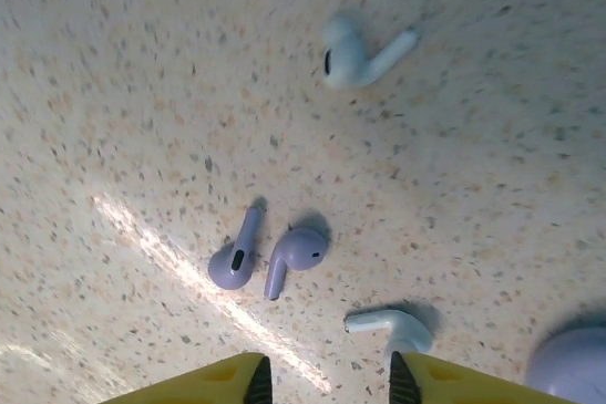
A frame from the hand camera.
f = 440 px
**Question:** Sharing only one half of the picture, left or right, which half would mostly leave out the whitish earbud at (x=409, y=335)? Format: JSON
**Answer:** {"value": "left"}

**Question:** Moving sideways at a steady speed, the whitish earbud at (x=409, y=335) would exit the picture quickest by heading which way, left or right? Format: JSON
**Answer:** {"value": "right"}

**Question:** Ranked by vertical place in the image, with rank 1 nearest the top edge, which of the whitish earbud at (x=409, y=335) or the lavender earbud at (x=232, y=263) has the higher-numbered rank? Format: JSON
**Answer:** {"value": "the whitish earbud"}

